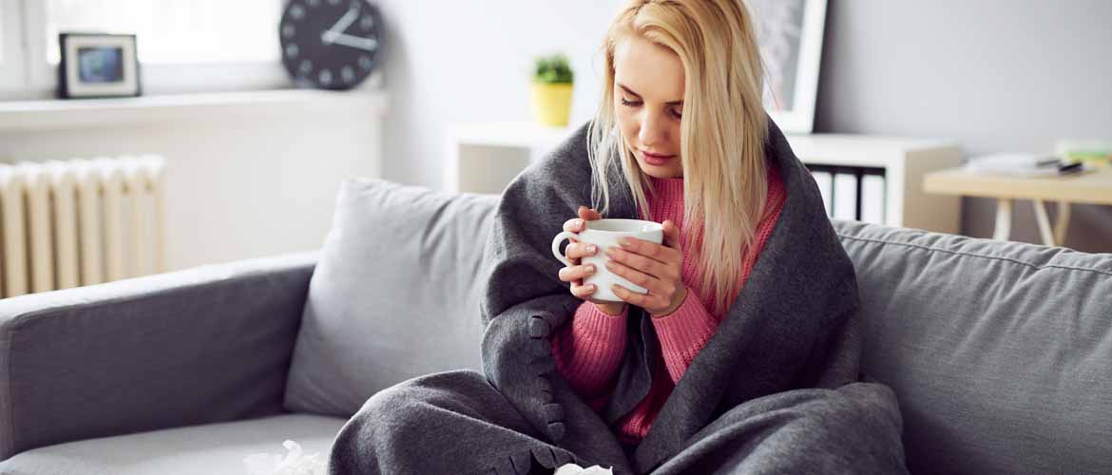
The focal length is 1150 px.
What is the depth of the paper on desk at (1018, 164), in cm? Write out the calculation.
Edges: (967, 161), (1056, 166)
Physical span ≈ 18.4 cm
Span in the image = √((1056 - 967)² + (166 - 161)²) = 89 px
Distance from the camera = focal length × physical span / span in the image = 1150 × 18.4 / 89 = 237.8 cm
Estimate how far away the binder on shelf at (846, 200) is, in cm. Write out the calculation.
Edges: (845, 174), (844, 220)
Physical span ≈ 10.7 cm
Span in the image = √((845 - 844)² + (220 - 174)²) = 46 px
Distance from the camera = focal length × physical span / span in the image = 1150 × 10.7 / 46 = 267.5 cm
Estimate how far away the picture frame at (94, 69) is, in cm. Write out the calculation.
Edges: (58, 65), (139, 65)
Physical span ≈ 21.8 cm
Span in the image = 139 - 58 = 81 px
Distance from the camera = focal length × physical span / span in the image = 1150 × 21.8 / 81 = 309.5 cm
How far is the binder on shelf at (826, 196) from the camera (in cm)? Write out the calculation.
Edges: (813, 170), (832, 217)
Physical span ≈ 11.8 cm
Span in the image = √((832 - 813)² + (217 - 170)²) = 51 px
Distance from the camera = focal length × physical span / span in the image = 1150 × 11.8 / 51 = 266.1 cm
